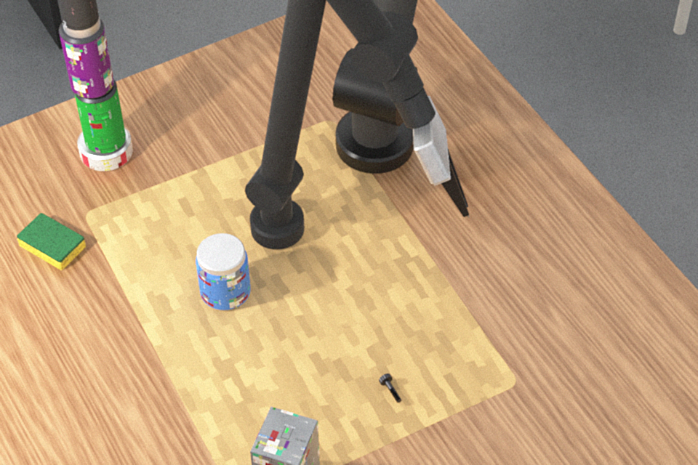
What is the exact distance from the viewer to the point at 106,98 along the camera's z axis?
2272mm

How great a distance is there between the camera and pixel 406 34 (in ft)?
6.319

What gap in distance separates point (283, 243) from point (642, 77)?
56.35 inches

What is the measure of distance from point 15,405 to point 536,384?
2.426ft

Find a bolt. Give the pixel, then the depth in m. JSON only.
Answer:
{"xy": [387, 382], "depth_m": 2.113}

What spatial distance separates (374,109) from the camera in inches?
89.63

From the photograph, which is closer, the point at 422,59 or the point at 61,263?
the point at 61,263

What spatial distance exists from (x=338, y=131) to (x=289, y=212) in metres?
0.201

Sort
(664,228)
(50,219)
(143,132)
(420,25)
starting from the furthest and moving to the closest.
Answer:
(664,228)
(420,25)
(143,132)
(50,219)

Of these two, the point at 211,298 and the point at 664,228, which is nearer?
the point at 211,298

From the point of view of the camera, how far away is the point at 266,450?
1.908 metres

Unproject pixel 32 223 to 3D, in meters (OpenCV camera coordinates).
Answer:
(-0.486, -0.014, 2.286)

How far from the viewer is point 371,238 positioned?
2295 millimetres

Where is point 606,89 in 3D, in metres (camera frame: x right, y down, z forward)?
(0.585, -0.327, 3.391)

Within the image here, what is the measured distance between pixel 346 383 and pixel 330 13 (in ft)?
2.539

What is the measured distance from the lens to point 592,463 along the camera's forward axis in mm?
2044

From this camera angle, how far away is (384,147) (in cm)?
236.6

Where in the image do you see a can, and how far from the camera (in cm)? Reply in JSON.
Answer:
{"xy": [102, 121], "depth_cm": 230.1}

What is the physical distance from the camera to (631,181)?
10.549 ft
